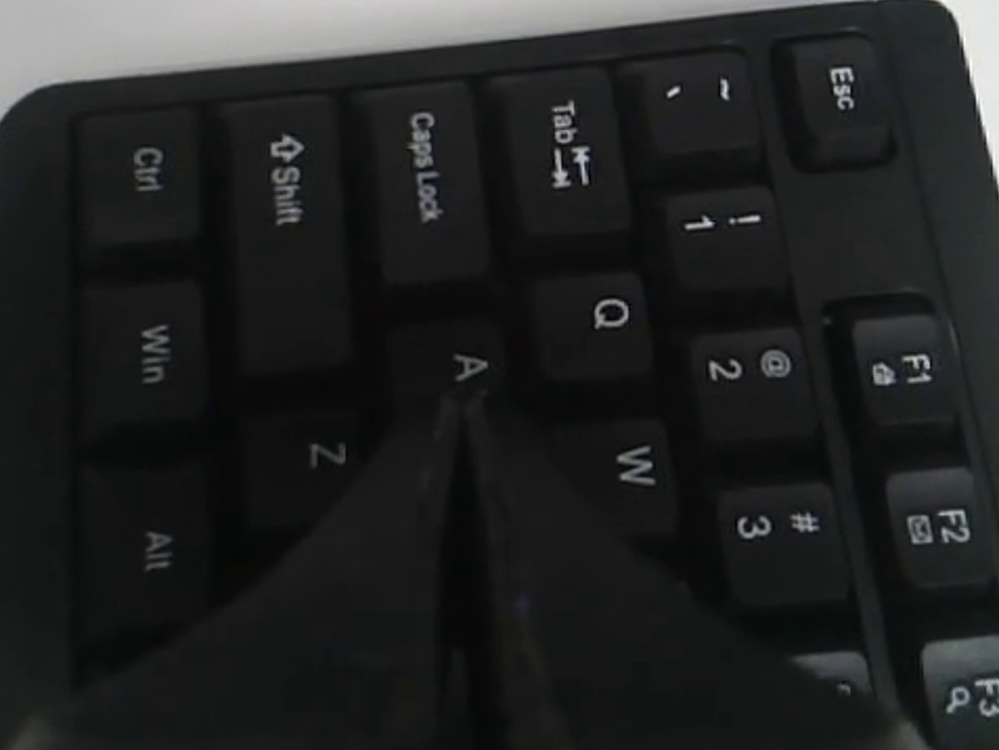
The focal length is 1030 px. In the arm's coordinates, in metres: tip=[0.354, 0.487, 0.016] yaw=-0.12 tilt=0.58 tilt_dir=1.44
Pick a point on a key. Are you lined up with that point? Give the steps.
Key: pixel (470, 367)
Spot straight below the gripper: (453, 513)
Error right in the image ≈ 0.001 m
Error up in the image ≈ 0.019 m
Image right, in the arm's axes = (cos(yaw), sin(yaw)) = (cos(-0.12), sin(-0.12)) = (0.993, -0.120)
Image up, in the arm's axes = (-sin(yaw), cos(yaw)) = (0.120, 0.993)
Move = error right · image right + error up · image up = 0.001 · (0.993, -0.120) + 0.019 · (0.120, 0.993) = (0.003, 0.019) m
Target = tip + move = (0.354, 0.487) + (0.003, 0.019) = (0.357, 0.506) m
Length of the move = √(0.003² + 0.019²) = 0.019 m
Lined up (within 0.02 m)? 0.019 < 0.02, so yes
